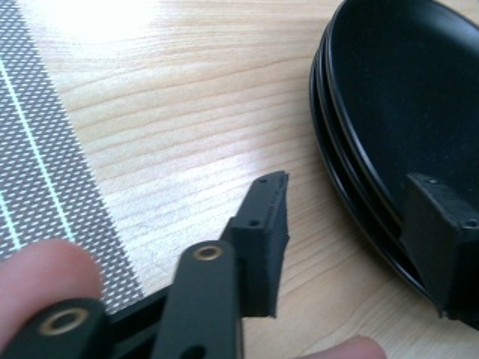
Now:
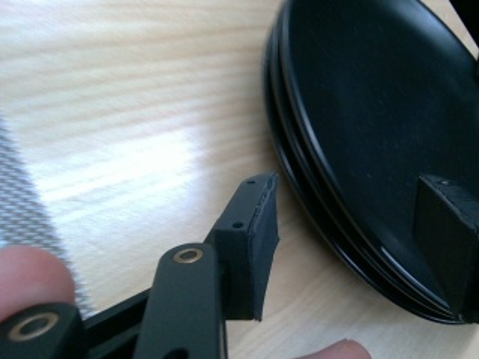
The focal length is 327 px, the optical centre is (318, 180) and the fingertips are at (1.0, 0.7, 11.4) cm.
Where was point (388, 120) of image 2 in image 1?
[436, 135]
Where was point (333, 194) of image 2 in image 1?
[387, 208]
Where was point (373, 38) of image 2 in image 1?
[413, 56]
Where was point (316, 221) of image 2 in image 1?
[370, 236]
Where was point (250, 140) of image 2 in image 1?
[300, 162]
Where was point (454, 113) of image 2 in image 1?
out of view
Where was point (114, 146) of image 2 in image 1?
[176, 176]
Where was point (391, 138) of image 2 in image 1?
[440, 150]
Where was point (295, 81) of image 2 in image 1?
[341, 99]
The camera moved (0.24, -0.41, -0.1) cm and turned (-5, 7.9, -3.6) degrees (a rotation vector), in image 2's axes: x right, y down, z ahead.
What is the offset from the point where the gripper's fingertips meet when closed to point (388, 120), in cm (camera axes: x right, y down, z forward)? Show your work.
Match in image 1: (436, 135)
Lens distortion: small
Corrected for the turn = (436, 135) rotated by (5, -7.9, 3.6) degrees = (392, 114)
Disparity in y = 114 - 120 = -6 px, too small to triangulate
Estimated depth ≈ 20.0 cm
Right of the camera = (x - centre x) × depth / focal length = (388 - 318) × 20.0 / 327 = 4.3 cm
Down from the camera = (y - centre y) × depth / focal length = (120 - 180) × 20.0 / 327 = -3.7 cm
Offset = (right, down, depth) - fingertips = (4.3, -3.7, 20.0) - (1.0, 0.7, 11.4) = (3.3, -4.4, 8.6) cm
Between the fingers? no
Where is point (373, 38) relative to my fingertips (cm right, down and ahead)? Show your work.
Match in image 1: (413, 56)
Lens distortion: small
Corrected for the turn = (413, 56) rotated by (5, -7.9, 3.6) degrees = (377, 32)
Disparity in y = 32 - 38 = -6 px, too small to triangulate
Estimated depth ≈ 21.2 cm
Right of the camera = (x - centre x) × depth / focal length = (373 - 318) × 21.2 / 327 = 3.6 cm
Down from the camera = (y - centre y) × depth / focal length = (38 - 180) × 21.2 / 327 = -9.2 cm
Offset = (right, down, depth) - fingertips = (3.6, -9.2, 21.2) - (1.0, 0.7, 11.4) = (2.6, -9.9, 9.8) cm
Between the fingers? no
